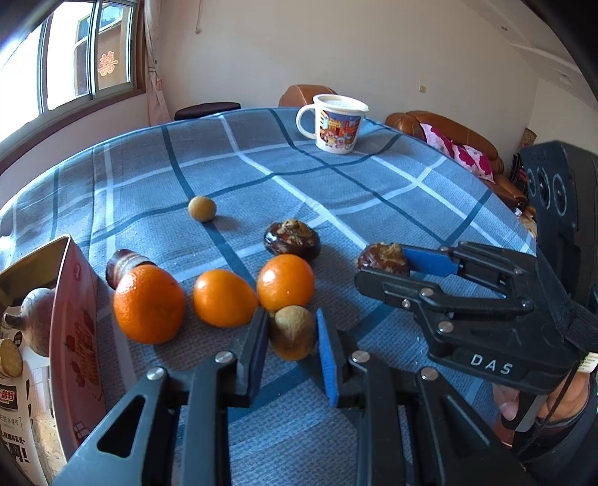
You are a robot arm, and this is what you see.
Question: what is distance of the point at (178, 92) to the camera
Measure in inches. Leave out the unit.
Answer: 67.3

Question: How far does the camera sit from the point at (480, 182), in inches? Leave out the unit.
Answer: 10.9

Question: Does the point at (390, 79) appear closer to the camera than the point at (285, 390) in this picture? Write 1 for yes and 0 for no.
Answer: 0

